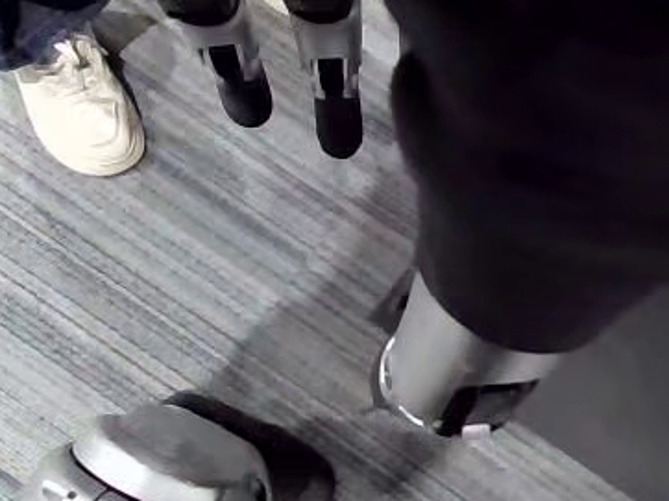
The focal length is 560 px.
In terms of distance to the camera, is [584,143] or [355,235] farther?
[355,235]

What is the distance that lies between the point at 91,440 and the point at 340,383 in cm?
33.9

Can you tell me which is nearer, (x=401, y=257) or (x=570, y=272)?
(x=570, y=272)

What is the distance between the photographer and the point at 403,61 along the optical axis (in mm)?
78

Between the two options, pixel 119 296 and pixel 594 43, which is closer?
pixel 594 43

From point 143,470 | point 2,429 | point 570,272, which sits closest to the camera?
point 570,272

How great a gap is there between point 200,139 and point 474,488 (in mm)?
485

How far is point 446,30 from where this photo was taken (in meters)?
0.07

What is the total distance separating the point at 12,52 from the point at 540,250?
541 millimetres

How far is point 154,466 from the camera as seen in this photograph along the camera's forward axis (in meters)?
0.29

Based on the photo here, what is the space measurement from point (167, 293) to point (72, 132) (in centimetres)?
19.1

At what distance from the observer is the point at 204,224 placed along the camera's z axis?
63.0 centimetres

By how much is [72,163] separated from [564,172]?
635 millimetres

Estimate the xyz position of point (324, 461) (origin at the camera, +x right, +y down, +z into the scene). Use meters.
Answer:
(-0.008, 0.218, 0.596)

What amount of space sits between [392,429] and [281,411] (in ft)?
0.39

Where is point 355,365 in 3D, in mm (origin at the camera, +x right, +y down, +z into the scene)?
(25, 124, 612)

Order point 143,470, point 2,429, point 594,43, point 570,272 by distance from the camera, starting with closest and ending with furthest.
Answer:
point 594,43, point 570,272, point 143,470, point 2,429

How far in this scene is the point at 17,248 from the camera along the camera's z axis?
0.62m

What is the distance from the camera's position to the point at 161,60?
65.8 cm

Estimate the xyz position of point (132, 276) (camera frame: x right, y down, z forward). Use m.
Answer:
(-0.207, 0.026, 0.619)

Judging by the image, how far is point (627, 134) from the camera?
0.07 meters

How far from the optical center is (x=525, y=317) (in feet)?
0.34

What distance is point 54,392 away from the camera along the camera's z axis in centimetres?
60.0
